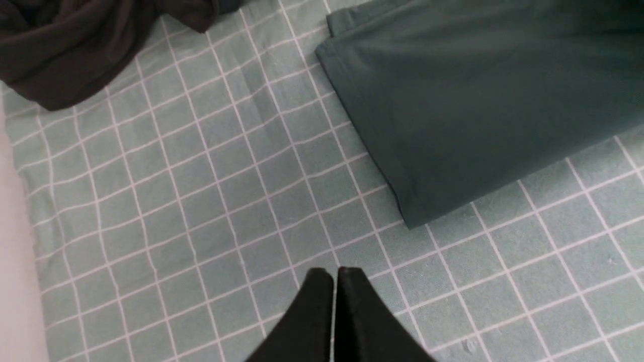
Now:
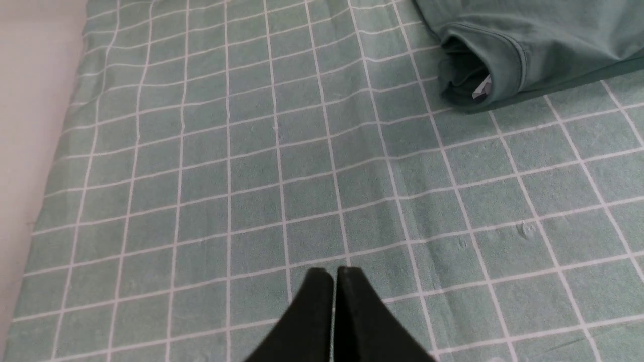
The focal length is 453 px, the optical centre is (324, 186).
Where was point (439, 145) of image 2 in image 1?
[389, 265]
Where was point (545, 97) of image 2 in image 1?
[472, 205]
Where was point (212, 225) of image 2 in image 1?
out of view
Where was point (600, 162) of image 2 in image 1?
[523, 270]
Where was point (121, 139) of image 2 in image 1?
[99, 292]
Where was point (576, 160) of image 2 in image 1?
[503, 269]
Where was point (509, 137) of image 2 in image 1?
[446, 251]
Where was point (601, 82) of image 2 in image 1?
[518, 183]
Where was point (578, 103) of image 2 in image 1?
[500, 208]
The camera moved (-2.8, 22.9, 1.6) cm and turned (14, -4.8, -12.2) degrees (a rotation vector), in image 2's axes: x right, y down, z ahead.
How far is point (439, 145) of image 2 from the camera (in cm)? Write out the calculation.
Match in image 1: (389, 265)
Lens distortion: small
Corrected for the turn = (389, 265) rotated by (-14, 4.8, 12.2) degrees = (403, 406)
Parallax in y = 406 - 145 = 261 px
Pixels from centre = 406 - 186 = 220 px
Depth = (focal length * move down - pixels from centre * move ahead) / parallax = (453 * 22.9 - 220 * 1.6) / 261 = (10373.7 - 352) / 261 = 10021.7 / 261 = 38.4 cm
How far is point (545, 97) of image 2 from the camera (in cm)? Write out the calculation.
Match in image 1: (472, 205)
Lens distortion: small
Corrected for the turn = (472, 205) rotated by (-14, 4.8, 12.2) degrees = (504, 360)
Parallax in y = 360 - 97 = 263 px
Pixels from centre = 360 - 186 = 174 px
Depth = (focal length * move down - pixels from centre * move ahead) / parallax = (453 * 22.9 - 174 * 1.6) / 263 = (10373.7 - 278.4) / 263 = 10095.3 / 263 = 38.4 cm
